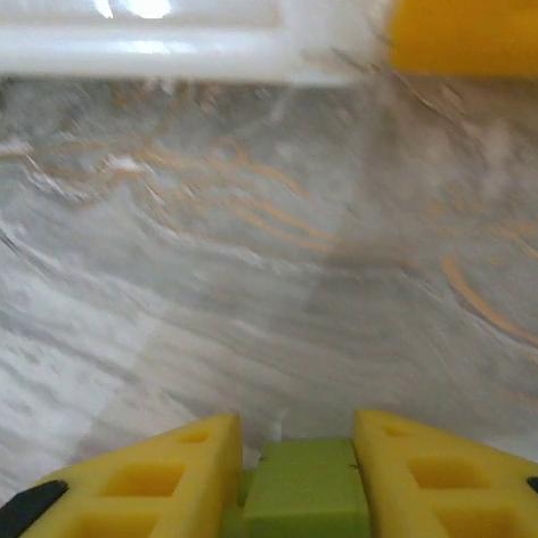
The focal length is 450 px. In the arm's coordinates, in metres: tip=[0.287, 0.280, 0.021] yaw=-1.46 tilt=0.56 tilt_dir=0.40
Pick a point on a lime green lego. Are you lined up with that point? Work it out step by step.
Lime green lego: pixel (308, 495)
Going straight down, the gripper lands at: (297, 433)
Error right in the image ≈ 0.006 m
Error up in the image ≈ -0.003 m
Image right, in the arm's axes = (cos(yaw), sin(yaw)) = (cos(-1.46), sin(-1.46)) = (0.111, -0.994)
Image up, in the arm's axes = (-sin(yaw), cos(yaw)) = (0.994, 0.111)
Move = error right · image right + error up · image up = 0.006 · (0.111, -0.994) + (-0.003) · (0.994, 0.111) = (-0.002, -0.006) m
Target = tip + move = (0.287, 0.280) + (-0.002, -0.006) = (0.285, 0.274) m
Distance to move = √((-0.002)² + (-0.006)²) = 0.006 m
Lined up (within 0.02 m)? 0.006 < 0.02, so yes
